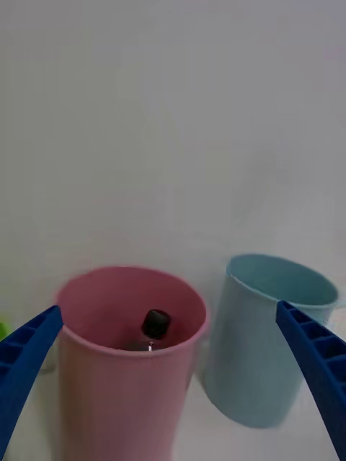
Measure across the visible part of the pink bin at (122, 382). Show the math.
Physical size ≈ 13.1 cm
Opposite edges: (59, 363), (193, 363)
Apparent size = 193 - 59 = 134 px
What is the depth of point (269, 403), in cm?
40.3
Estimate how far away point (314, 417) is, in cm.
44.8
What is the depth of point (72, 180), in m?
0.376
